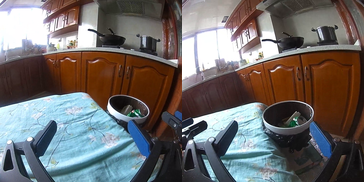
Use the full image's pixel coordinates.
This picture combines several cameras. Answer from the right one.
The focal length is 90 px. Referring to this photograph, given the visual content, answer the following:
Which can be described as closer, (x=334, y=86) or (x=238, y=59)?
(x=334, y=86)

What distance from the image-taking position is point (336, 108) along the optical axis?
0.52 m

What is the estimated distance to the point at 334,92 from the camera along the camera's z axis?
0.51m

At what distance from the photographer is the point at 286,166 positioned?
15.5cm

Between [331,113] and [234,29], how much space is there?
7.214 feet

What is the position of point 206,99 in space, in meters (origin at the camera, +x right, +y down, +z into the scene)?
(-1.215, 0.136, 1.214)

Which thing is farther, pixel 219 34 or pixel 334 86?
pixel 219 34

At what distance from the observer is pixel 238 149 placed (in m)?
0.21

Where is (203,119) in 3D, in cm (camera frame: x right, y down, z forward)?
(-48.3, 19.0, 42.6)

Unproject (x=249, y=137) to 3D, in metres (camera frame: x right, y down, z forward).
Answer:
(-0.083, 0.161, 0.261)

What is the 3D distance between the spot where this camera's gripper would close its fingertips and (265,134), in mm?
175

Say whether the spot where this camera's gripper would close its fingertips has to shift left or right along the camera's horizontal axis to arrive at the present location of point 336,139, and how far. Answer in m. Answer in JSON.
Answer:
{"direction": "right", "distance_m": 0.062}

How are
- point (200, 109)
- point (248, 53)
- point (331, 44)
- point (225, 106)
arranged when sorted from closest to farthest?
point (331, 44)
point (200, 109)
point (225, 106)
point (248, 53)

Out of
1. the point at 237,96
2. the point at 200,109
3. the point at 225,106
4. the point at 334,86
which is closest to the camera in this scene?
the point at 334,86

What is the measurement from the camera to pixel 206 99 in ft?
3.98

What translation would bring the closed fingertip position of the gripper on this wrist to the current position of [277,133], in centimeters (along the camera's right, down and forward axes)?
(1.5, 9.1, 12.0)

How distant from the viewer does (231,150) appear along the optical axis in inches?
7.90

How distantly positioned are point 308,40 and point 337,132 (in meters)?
1.16

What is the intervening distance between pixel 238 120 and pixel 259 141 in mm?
197

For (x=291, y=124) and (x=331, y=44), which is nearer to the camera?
(x=291, y=124)

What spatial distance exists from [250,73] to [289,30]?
914 millimetres

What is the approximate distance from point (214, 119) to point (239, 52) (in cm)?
213.9

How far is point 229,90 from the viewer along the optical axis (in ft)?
5.01

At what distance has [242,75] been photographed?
1.40 meters

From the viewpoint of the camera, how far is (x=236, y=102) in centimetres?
164.8

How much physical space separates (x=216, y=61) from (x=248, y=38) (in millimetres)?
902

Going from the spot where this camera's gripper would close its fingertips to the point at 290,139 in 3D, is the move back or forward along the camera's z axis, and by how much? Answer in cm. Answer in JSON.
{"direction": "forward", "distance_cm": 10.1}
